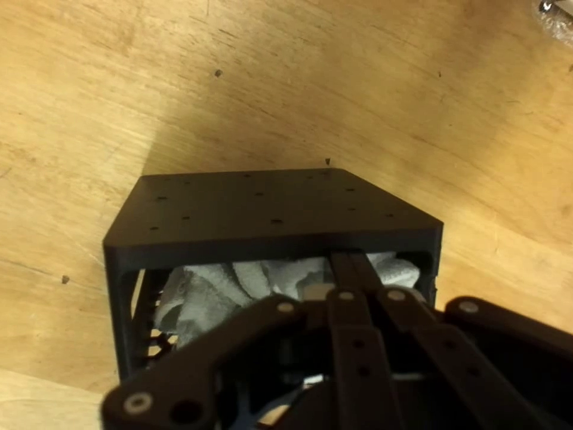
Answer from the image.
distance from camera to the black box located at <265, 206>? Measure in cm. 20.5 cm
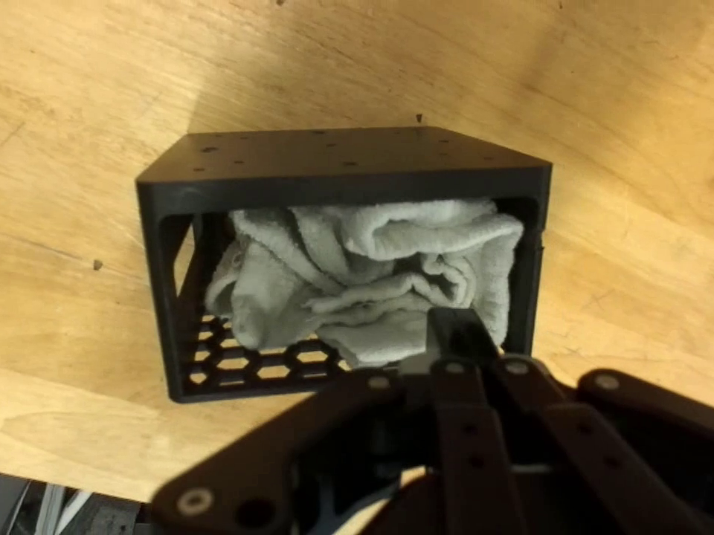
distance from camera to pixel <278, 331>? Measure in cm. 20.9 cm
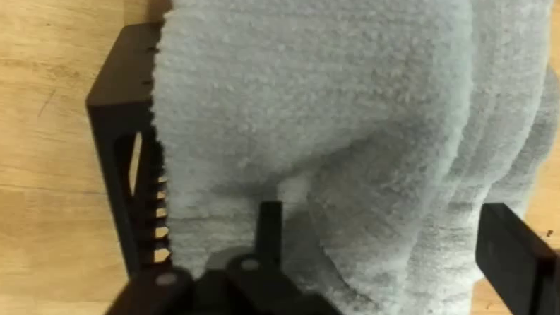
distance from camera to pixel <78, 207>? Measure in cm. 30.8 cm
